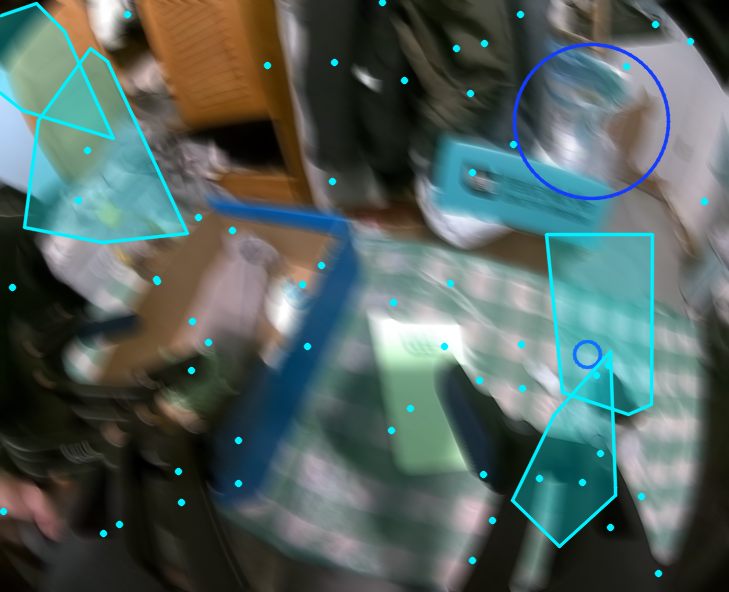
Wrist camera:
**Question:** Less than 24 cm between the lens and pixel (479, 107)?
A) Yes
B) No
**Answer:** B)

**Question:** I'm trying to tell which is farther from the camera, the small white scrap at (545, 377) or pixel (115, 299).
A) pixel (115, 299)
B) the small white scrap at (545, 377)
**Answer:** A)

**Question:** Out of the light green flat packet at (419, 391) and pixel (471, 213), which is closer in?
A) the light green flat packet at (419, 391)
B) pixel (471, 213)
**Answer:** A)

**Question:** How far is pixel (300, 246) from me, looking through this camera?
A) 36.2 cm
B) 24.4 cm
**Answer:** A)

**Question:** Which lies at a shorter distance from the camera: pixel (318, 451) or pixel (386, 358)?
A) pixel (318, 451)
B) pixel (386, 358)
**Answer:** A)

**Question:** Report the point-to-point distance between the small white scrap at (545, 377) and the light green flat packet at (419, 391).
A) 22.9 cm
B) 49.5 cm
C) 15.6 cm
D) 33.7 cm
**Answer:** C)

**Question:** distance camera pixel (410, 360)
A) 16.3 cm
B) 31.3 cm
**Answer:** B)

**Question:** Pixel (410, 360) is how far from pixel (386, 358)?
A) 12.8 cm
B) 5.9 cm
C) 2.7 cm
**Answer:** C)

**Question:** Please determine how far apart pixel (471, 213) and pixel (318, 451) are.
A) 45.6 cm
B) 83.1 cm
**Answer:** A)

